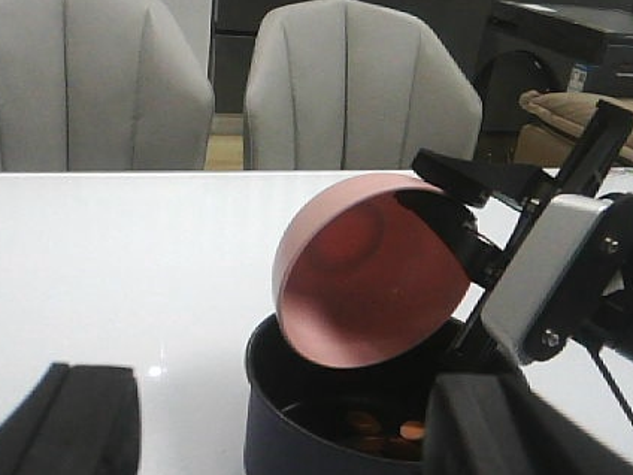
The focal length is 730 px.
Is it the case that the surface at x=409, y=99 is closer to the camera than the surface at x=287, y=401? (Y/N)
N
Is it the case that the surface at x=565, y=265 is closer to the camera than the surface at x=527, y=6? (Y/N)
Y
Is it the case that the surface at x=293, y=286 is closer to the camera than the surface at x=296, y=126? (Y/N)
Y
